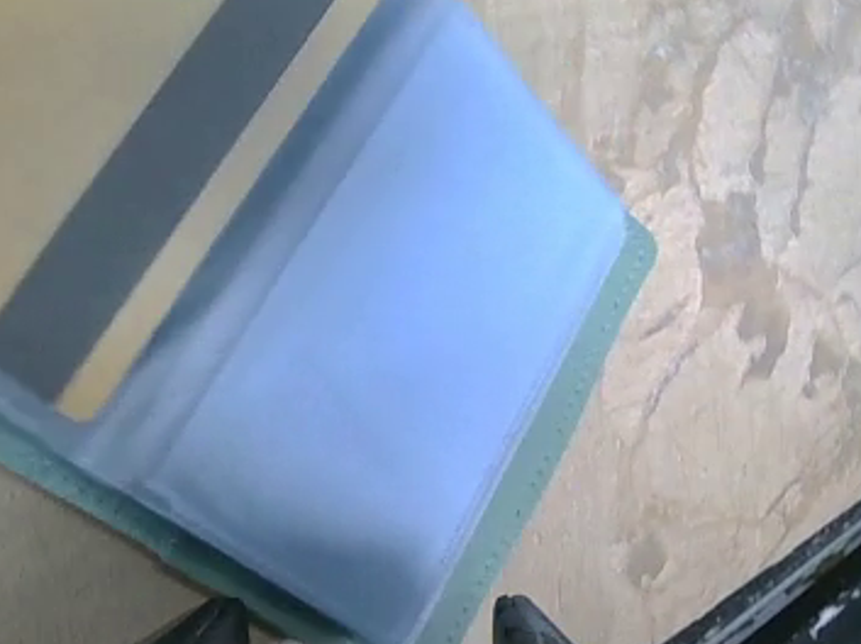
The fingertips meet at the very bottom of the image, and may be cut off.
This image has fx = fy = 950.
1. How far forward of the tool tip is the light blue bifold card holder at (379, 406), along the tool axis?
0.027 metres
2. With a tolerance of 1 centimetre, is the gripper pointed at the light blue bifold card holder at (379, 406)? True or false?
false
